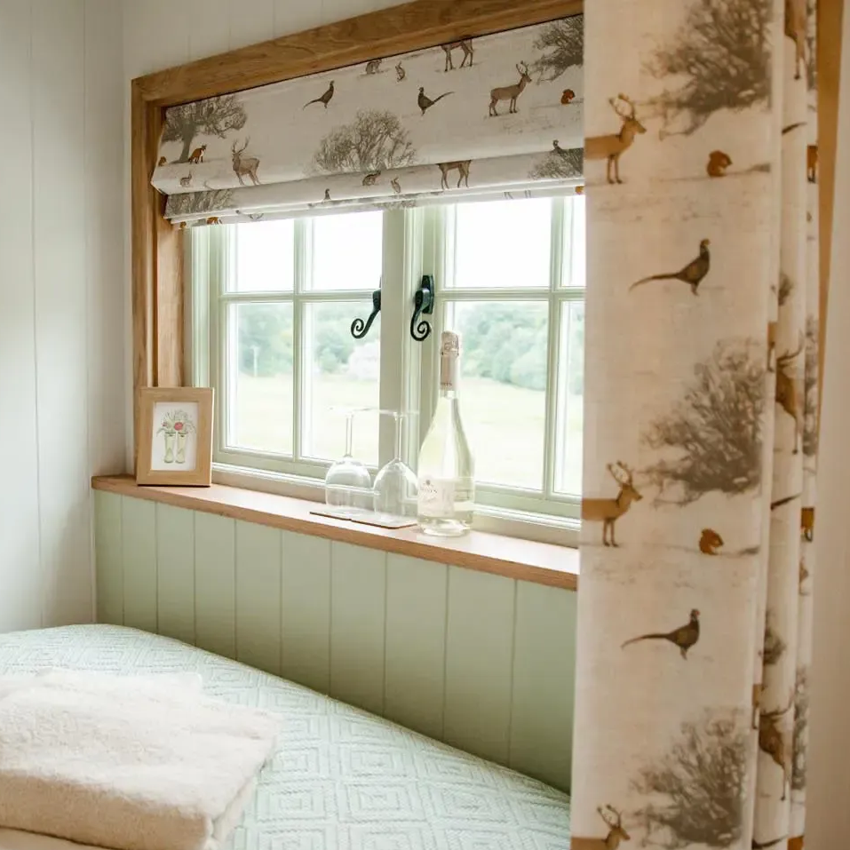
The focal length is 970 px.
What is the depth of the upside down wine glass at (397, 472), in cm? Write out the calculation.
Edges: (401, 412), (393, 514)
True size ≈ 21.5 cm
Apparent size = √((401 − 393)² + (514 − 412)²) = 102 px
Depth = focal length × true size / apparent size = 970 × 21.5 / 102 = 204.5 cm
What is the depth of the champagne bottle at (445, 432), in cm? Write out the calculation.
Edges: (446, 331), (445, 535)
True size ≈ 39.7 cm
Apparent size = √((446 − 445)² + (535 − 331)²) = 204 px
Depth = focal length × true size / apparent size = 970 × 39.7 / 204 = 188.8 cm
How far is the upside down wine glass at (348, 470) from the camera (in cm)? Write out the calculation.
Edges: (351, 411), (347, 507)
True size ≈ 20.7 cm
Apparent size = √((351 − 347)² + (507 − 411)²) = 96 px
Depth = focal length × true size / apparent size = 970 × 20.7 / 96 = 209.2 cm
